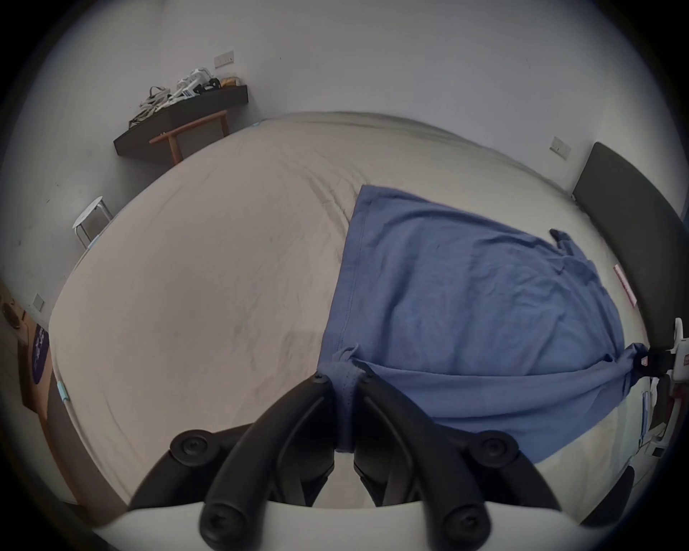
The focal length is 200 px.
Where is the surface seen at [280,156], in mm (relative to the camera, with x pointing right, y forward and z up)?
(-164, 443, 302)

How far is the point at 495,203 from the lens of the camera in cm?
37.5

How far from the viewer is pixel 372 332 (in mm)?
178

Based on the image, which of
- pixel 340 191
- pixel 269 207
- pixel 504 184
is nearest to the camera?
pixel 269 207

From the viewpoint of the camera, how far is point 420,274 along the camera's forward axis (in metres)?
0.230

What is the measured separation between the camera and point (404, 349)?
173 mm

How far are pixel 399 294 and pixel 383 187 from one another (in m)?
0.216

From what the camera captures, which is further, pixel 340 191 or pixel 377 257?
pixel 340 191

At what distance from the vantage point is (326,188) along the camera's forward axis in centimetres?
33.8

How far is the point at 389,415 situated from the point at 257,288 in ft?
0.607

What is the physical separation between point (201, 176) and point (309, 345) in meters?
0.508

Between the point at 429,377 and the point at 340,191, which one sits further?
the point at 340,191

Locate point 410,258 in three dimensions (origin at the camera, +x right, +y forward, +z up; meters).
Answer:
(0.081, 0.244, 0.022)

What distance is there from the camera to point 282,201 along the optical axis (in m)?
0.310

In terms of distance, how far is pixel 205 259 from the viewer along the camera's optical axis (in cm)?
22.7

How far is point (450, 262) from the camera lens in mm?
245

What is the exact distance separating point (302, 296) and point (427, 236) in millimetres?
191

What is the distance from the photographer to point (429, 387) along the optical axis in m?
0.141

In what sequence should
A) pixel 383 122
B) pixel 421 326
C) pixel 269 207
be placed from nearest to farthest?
pixel 421 326, pixel 269 207, pixel 383 122

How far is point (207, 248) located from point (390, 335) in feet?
0.843

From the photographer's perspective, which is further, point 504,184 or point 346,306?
point 504,184

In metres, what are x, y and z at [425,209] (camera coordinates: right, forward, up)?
(0.130, 0.303, 0.108)

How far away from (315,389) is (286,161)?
1.593ft
